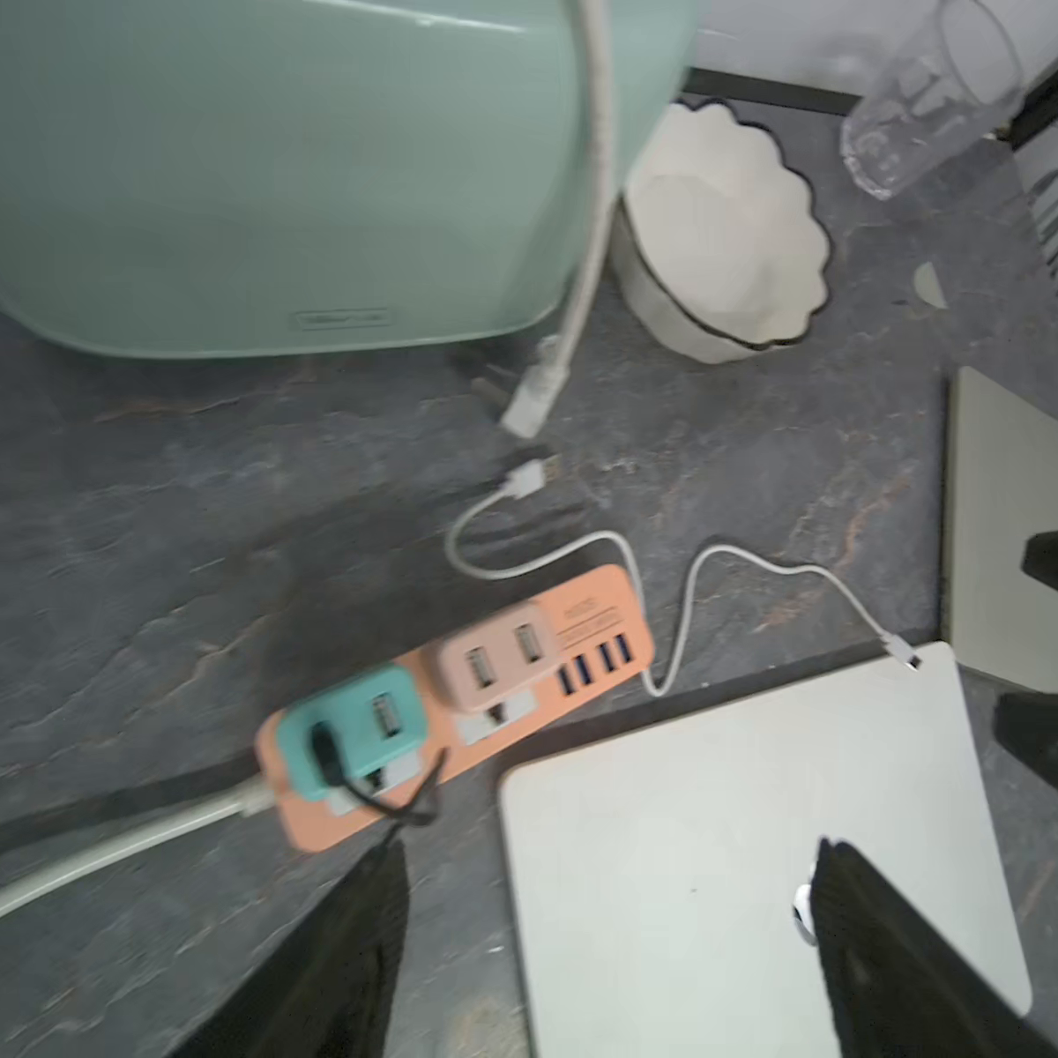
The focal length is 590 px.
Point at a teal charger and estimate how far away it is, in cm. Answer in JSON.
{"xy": [368, 711], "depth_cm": 18.1}
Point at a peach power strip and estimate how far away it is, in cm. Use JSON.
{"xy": [592, 611], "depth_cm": 26.7}
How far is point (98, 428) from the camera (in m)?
0.228
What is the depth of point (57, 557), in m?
0.217
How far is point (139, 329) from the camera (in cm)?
20.9
